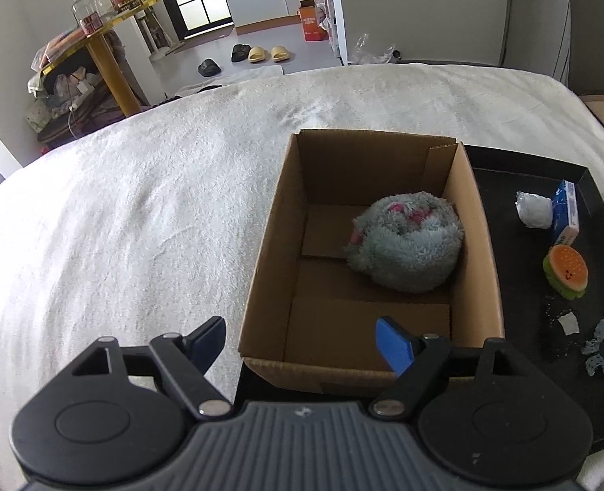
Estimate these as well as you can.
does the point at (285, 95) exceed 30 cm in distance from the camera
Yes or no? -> yes
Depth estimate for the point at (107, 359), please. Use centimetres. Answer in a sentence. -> I'd say 7.6 cm.
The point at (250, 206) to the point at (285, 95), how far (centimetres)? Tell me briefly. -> Best guess: 24.7 cm.
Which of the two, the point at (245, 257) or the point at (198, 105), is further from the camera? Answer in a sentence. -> The point at (198, 105) lies farther out.
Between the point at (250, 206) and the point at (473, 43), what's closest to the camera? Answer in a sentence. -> The point at (250, 206) is closer to the camera.
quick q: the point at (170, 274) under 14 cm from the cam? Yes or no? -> no
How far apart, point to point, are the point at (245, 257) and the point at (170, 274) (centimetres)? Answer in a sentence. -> I get 8.6 cm.
